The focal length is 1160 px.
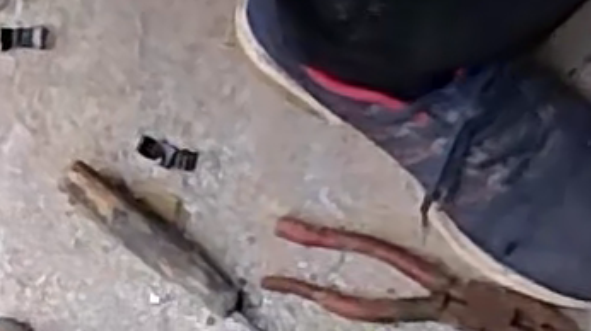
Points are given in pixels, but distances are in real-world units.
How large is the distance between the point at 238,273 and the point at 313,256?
0.149 ft

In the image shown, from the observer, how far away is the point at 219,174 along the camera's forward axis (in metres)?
0.699

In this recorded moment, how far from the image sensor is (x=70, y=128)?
2.307 ft

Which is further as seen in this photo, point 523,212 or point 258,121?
point 258,121

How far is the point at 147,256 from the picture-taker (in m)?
0.657

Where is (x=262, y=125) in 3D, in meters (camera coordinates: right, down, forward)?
(-0.021, -0.024, 0.708)

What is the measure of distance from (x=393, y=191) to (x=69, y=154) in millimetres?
198

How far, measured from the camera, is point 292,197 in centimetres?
69.5

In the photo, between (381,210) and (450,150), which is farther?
(381,210)

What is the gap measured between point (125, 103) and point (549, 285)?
10.76 inches

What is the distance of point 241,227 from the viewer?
69.1 centimetres

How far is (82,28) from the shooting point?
2.382ft

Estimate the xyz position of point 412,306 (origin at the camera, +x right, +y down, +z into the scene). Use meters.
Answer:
(0.067, 0.081, 0.668)

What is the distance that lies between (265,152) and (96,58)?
12.2 centimetres

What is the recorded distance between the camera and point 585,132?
0.666 metres

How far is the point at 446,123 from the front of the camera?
617 mm

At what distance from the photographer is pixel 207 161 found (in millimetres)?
701

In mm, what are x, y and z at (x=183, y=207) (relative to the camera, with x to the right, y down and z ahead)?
(-67, 25, 688)

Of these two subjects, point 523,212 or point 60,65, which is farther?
point 60,65

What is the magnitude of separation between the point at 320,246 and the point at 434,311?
0.076 meters

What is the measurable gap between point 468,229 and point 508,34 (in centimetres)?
14.3
